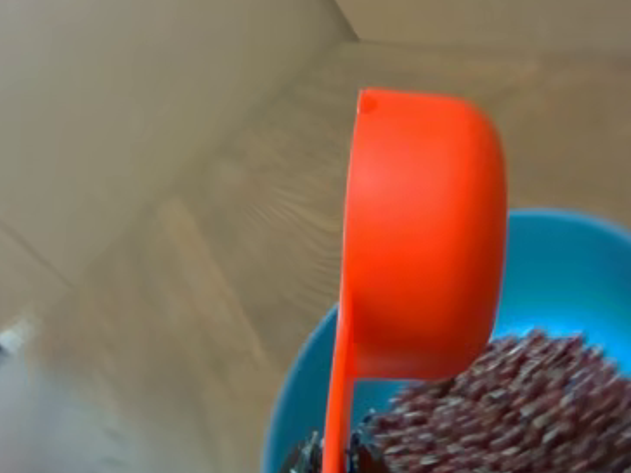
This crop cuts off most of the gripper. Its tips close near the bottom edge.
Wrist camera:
How far left or right of the fingertips is the bowl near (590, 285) (cm)? Round it. Don't use digits.

Right: ten centimetres.

The scoop - up or down from the gripper axis in the wrist image?

Up.

does the gripper need to shift right to line up with the scoop
Write 1 for yes and 0 for no.

1

Camera distance of the bowl (cm)? Round it. Don't use digits.

Twenty-three centimetres.

